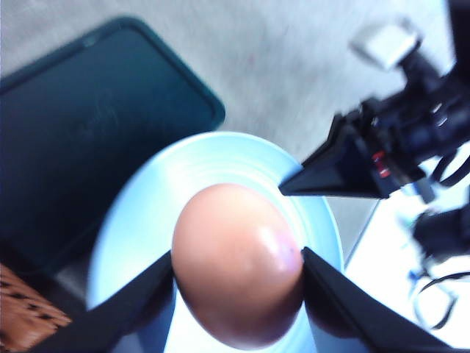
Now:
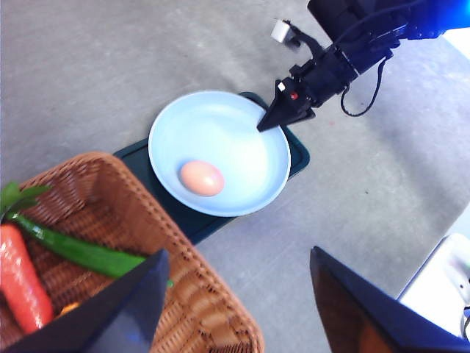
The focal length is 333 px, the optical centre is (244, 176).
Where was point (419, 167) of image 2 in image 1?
[358, 101]
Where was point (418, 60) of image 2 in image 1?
out of view
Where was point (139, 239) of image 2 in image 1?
out of view
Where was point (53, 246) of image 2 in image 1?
out of view
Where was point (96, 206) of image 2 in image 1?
out of view
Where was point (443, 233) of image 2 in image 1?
hidden
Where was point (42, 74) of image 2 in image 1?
out of view
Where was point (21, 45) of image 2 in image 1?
out of view
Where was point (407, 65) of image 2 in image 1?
out of view
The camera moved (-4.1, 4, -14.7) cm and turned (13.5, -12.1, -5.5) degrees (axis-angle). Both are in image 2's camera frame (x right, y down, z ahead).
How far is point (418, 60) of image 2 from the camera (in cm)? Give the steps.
In image 1: out of view, so can't triangulate
Estimated depth ≈ 75.0 cm
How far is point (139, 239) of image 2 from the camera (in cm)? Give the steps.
In image 1: out of view, so can't triangulate
Estimated depth ≈ 39.4 cm
